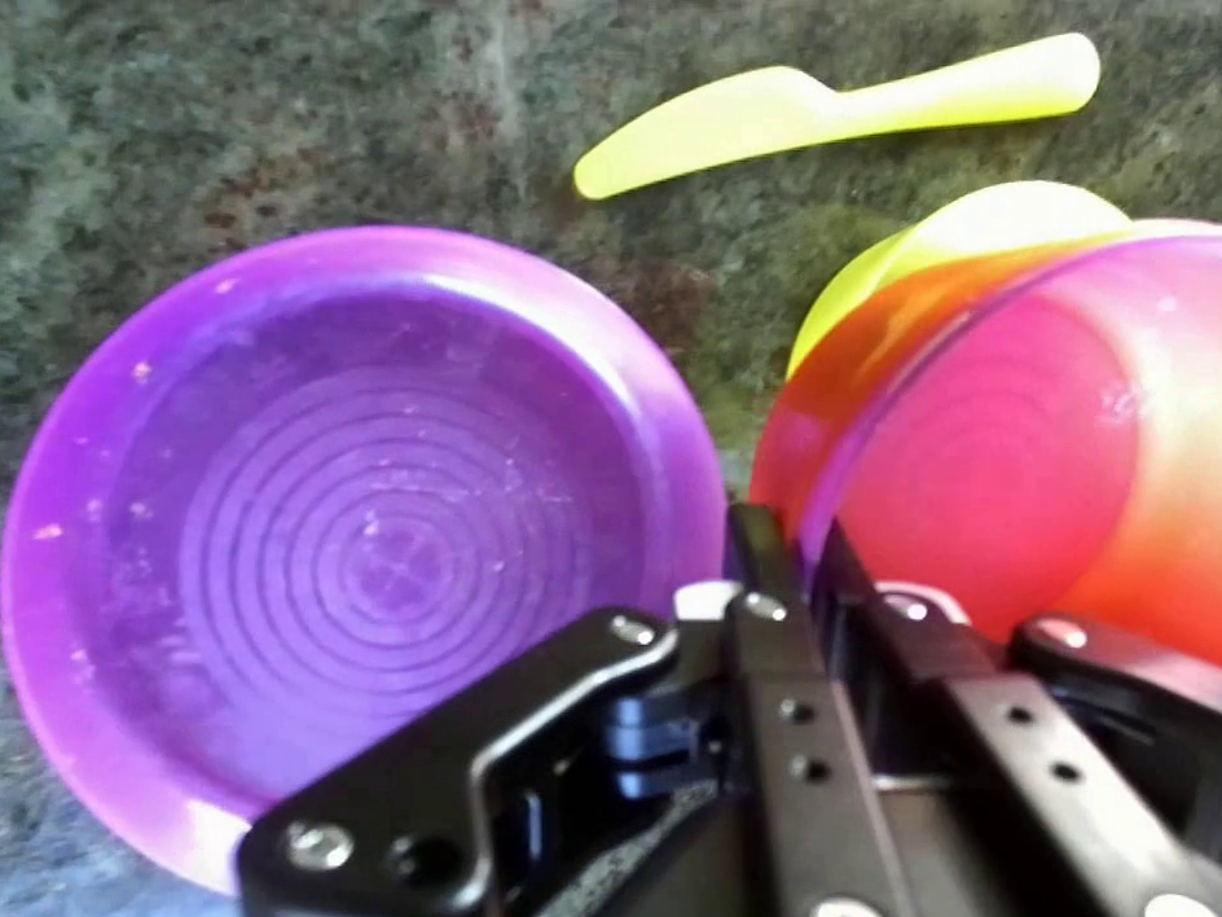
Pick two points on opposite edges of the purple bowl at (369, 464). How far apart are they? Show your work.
True size ≈ 17.6 cm
Opposite edges: (21, 704), (626, 317)
Apparent size = √((626 - 21)² + (704 - 317)²) = 718 px
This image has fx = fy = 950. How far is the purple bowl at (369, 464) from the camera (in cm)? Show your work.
Depth = focal length × true size / apparent size = 950 × 17.6 / 718 = 23.3 cm
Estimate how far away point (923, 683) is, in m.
0.10
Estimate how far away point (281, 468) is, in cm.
25.2
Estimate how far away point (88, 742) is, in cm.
24.0
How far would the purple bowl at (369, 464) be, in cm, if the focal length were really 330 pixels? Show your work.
Depth = focal length × true size / apparent size = 330 × 17.6 / 718 = 8.1 cm
